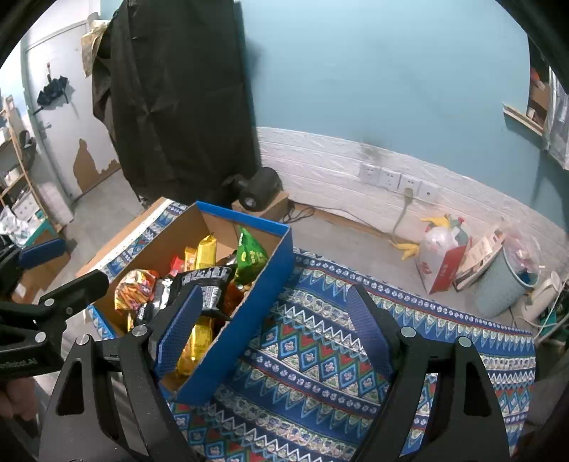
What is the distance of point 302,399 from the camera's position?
243 mm

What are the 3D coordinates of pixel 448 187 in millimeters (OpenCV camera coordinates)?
(641, -159, 616)

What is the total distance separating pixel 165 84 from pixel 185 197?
43.7 centimetres

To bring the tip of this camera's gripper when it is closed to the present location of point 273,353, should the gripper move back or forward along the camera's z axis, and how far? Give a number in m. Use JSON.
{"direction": "forward", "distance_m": 0.159}

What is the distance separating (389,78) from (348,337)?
748mm

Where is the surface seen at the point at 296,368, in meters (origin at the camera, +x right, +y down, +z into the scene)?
(0.030, 0.204, 0.277)

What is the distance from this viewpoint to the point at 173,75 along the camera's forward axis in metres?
0.52

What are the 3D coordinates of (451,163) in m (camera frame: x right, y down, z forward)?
(0.620, -0.234, 0.564)

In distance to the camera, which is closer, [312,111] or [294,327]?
[294,327]

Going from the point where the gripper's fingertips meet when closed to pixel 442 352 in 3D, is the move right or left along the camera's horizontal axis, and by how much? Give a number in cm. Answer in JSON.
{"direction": "right", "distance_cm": 6.4}

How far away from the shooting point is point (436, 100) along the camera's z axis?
1.531 ft

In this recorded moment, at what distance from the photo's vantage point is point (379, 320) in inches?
3.08

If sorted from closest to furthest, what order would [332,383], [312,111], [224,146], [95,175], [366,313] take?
[366,313] → [332,383] → [312,111] → [224,146] → [95,175]

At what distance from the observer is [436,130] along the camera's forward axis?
1.749ft

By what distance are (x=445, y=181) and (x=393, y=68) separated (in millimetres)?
438

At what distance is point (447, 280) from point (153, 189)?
1225 mm

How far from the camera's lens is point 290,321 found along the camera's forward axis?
326 mm

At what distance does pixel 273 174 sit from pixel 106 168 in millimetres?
2144

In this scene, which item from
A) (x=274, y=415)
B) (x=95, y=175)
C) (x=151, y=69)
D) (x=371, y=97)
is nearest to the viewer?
(x=274, y=415)

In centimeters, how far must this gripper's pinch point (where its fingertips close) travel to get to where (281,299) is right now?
25.2

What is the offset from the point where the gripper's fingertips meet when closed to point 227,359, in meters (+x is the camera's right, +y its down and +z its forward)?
(-0.066, 0.142, 0.129)

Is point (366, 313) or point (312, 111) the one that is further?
point (312, 111)

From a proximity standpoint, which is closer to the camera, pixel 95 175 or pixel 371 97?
pixel 371 97

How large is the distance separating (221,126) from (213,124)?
44 mm

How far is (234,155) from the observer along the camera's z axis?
91.9cm

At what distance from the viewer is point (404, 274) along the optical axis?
2.567 ft

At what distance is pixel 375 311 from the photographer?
0.276 feet
